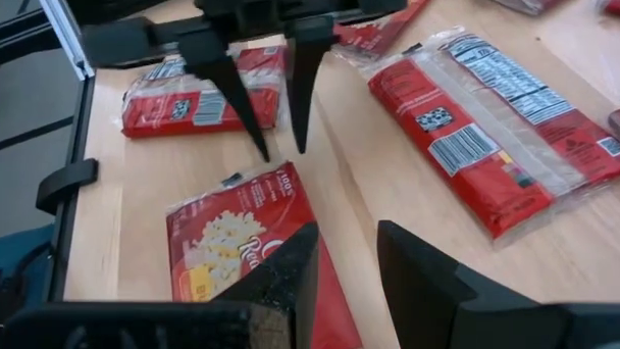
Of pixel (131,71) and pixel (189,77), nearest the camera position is pixel (189,77).
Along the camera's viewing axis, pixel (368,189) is 9.0 inches out.
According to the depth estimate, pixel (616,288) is 6.6 inches from the camera.
